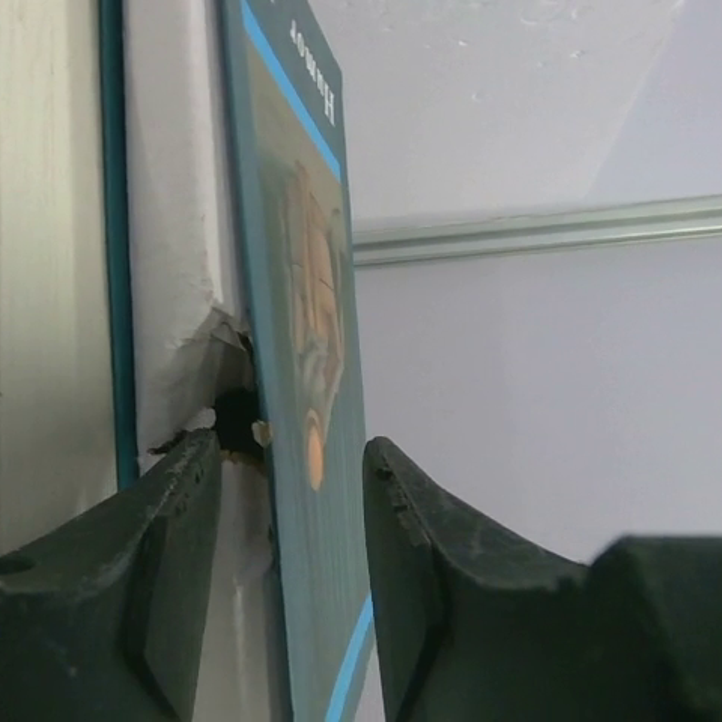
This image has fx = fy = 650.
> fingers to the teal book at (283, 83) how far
118 mm.
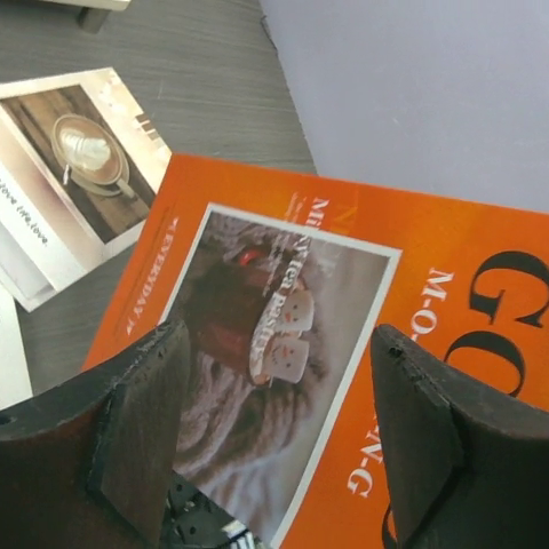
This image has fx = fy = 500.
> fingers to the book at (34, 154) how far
313 mm.
